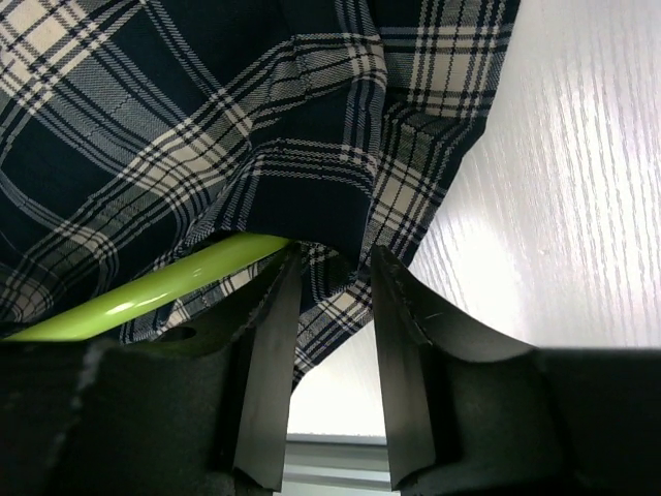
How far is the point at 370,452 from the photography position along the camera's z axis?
290 mm

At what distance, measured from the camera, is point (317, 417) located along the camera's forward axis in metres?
0.303

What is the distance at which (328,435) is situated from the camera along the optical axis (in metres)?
0.302

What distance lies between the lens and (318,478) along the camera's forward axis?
31.5 cm

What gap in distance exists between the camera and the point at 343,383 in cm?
28.5

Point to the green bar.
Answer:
(155, 293)

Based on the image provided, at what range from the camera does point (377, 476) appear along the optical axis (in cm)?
29.3

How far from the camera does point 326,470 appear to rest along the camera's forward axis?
0.310m
